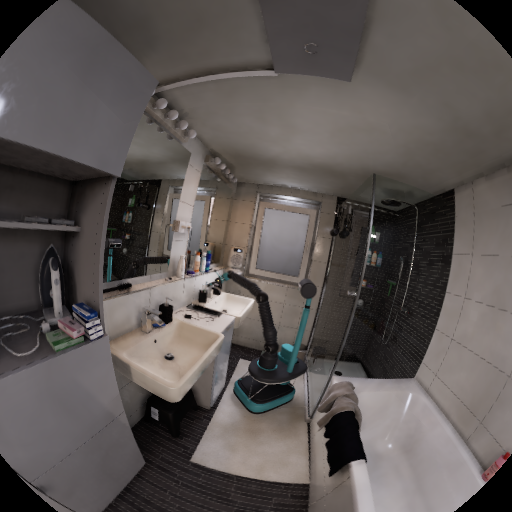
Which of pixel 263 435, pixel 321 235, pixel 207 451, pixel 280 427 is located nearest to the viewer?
pixel 207 451

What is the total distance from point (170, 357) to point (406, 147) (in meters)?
1.888

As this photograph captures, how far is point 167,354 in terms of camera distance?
927 mm

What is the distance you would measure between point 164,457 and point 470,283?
2.309 m

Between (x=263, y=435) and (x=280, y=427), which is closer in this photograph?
(x=263, y=435)

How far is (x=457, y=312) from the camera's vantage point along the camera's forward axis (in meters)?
0.797

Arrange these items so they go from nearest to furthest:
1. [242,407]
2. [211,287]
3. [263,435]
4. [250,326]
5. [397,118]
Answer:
[397,118]
[263,435]
[242,407]
[211,287]
[250,326]

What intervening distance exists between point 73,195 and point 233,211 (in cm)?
204.4

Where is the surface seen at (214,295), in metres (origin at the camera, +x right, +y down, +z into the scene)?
(-0.433, 0.412, 1.975)

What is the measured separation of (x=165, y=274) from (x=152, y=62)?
1352 mm

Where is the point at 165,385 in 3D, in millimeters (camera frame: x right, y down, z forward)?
(-361, 516, 600)

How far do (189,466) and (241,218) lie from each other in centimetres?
256.0

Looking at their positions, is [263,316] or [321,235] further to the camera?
[321,235]

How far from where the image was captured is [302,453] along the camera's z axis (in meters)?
0.866

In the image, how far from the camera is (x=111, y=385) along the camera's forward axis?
18.75 inches

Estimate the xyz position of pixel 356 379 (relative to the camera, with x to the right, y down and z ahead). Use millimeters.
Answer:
(741, 911, 1104)

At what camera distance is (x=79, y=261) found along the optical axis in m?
0.492

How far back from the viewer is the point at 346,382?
1.015 metres

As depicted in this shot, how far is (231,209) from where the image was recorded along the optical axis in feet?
8.060

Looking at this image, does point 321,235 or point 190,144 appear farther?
point 321,235

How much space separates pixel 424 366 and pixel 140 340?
2.018 m

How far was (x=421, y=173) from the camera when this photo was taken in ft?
3.290

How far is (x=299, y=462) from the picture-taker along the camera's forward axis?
781 millimetres
